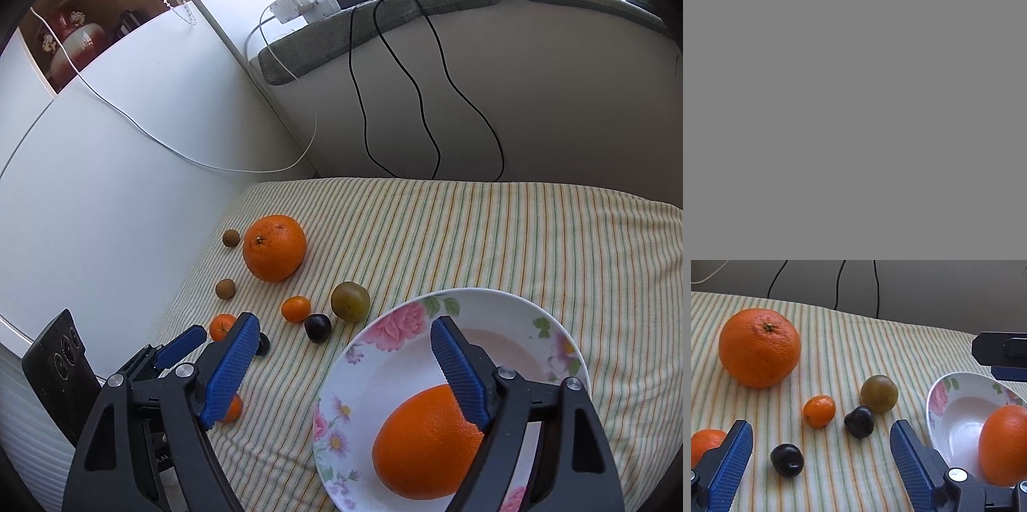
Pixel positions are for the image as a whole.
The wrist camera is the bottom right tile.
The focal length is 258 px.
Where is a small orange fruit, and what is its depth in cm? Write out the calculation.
Pixel: (819, 410)
Edge pixels: (806, 423), (832, 398)
Size in pixels = √((832 − 806)² + (423 − 398)²) = 36 px
Actual size ≈ 2.9 cm
Depth = focal length × actual size / size in pixels = 258 × 2.9 / 36 = 20.8 cm
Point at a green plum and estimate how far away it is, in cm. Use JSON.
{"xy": [879, 393], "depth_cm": 21.7}
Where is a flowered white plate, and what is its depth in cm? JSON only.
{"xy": [948, 401], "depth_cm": 22.8}
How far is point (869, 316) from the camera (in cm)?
54.1
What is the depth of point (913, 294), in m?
0.50
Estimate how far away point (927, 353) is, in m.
0.32
